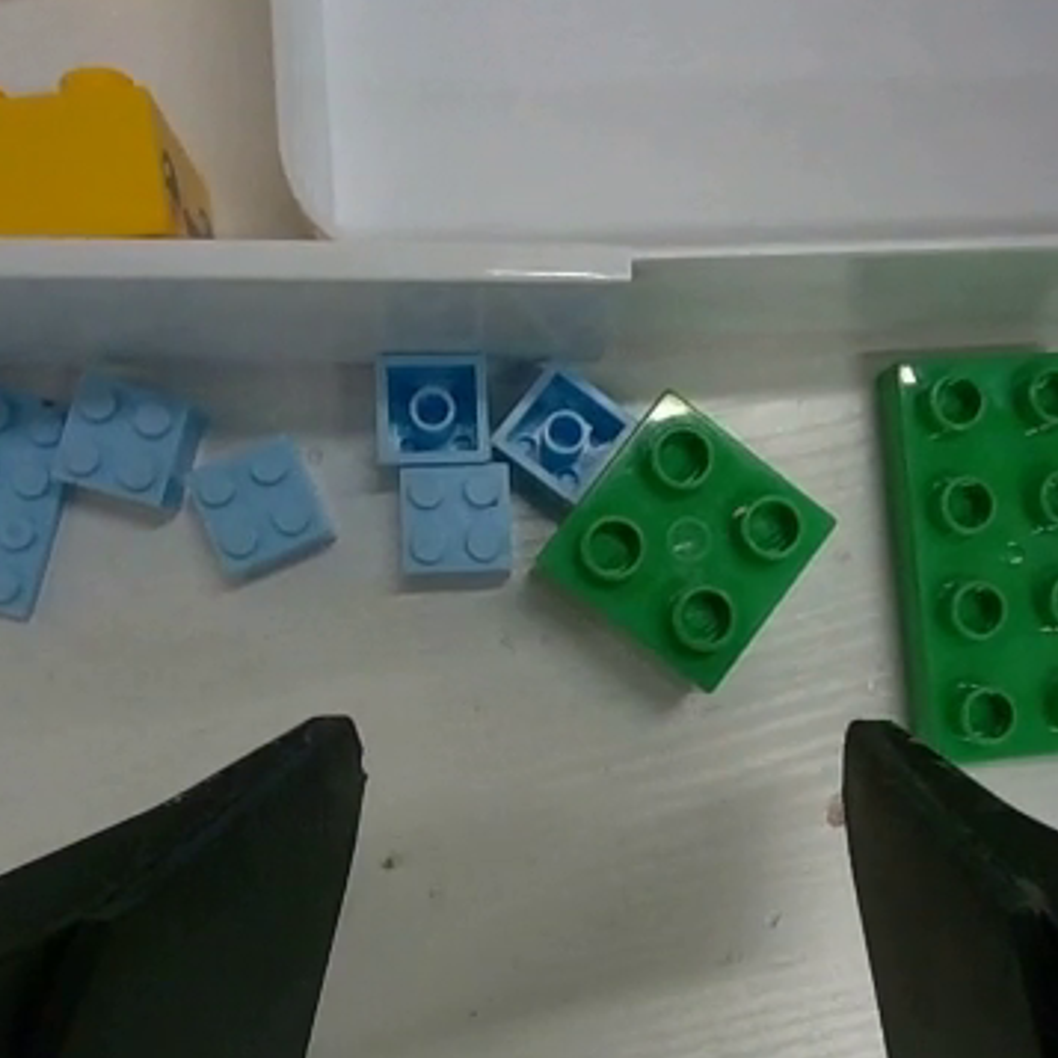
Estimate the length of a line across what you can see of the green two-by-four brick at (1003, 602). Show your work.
Actual size ≈ 6.3 cm
Edge pixels: (978, 358), (1019, 756)
Apparent size = √((1019 − 978)² + (756 − 358)²) = 400 px
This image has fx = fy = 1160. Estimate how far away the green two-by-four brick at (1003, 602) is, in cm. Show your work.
Depth = focal length × actual size ÷ apparent size = 1160 × 6.3 ÷ 400 = 18.3 cm
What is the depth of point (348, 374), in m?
0.178
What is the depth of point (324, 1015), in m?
0.174
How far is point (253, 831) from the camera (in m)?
0.110
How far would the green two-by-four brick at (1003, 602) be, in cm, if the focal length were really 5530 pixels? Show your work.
Depth = focal length × actual size ÷ apparent size = 5530 × 6.3 ÷ 400 = 87.1 cm
